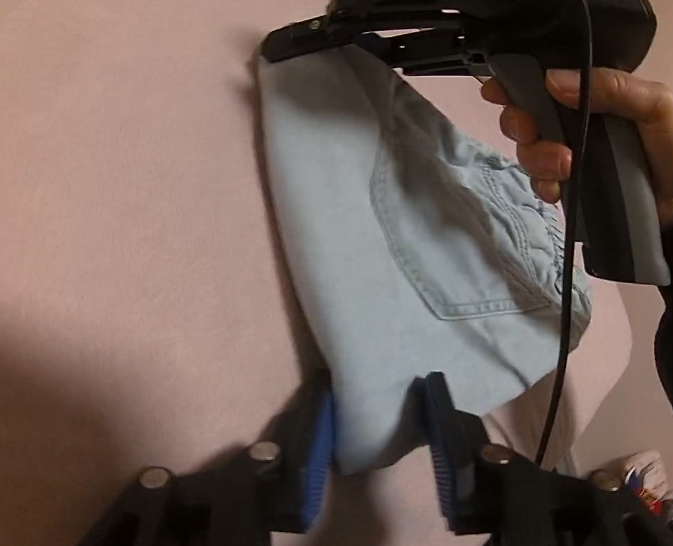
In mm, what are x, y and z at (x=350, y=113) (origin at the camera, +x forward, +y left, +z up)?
(158, -5, 73)

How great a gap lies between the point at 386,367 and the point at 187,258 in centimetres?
6.9

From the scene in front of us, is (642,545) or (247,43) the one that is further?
(247,43)

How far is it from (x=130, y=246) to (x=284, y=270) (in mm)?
49

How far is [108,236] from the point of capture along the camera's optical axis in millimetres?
83

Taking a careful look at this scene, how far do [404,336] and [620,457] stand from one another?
4.459ft

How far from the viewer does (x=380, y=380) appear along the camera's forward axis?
0.360 feet

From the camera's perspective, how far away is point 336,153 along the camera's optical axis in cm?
14.7

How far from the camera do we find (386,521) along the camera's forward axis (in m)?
0.09

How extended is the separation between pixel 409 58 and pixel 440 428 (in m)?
0.17

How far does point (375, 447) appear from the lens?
0.320 ft

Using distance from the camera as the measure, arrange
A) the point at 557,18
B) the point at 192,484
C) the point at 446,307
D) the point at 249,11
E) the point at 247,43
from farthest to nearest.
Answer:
the point at 249,11
the point at 247,43
the point at 446,307
the point at 557,18
the point at 192,484

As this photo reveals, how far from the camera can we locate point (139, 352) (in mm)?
76

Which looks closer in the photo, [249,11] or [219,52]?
[219,52]

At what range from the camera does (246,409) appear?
0.280 ft

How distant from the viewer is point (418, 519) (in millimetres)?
99

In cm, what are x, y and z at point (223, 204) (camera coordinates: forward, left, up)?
(11.1, 3.6, 2.2)

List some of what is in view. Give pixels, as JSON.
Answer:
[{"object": "pink bed", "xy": [71, 151]}]
